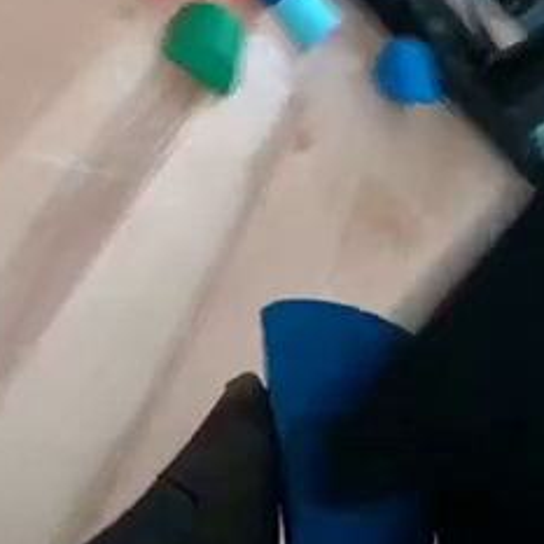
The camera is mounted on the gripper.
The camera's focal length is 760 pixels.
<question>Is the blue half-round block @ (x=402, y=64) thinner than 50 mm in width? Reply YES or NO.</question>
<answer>YES</answer>
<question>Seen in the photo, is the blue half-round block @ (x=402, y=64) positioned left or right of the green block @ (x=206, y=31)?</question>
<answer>right</answer>
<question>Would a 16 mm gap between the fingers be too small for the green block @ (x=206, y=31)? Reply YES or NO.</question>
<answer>YES</answer>
